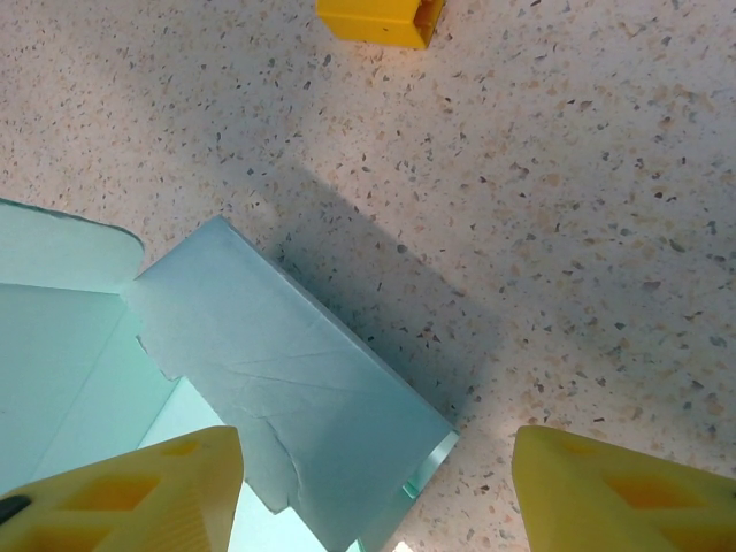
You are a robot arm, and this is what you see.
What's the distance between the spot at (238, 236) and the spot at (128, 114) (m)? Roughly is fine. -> 0.13 metres
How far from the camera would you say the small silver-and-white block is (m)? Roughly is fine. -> I'd need a view that shows the small silver-and-white block, and this one doesn't.
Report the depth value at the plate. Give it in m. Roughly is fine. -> I can't find the plate in this picture.
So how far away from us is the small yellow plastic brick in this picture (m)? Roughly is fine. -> 0.15 metres
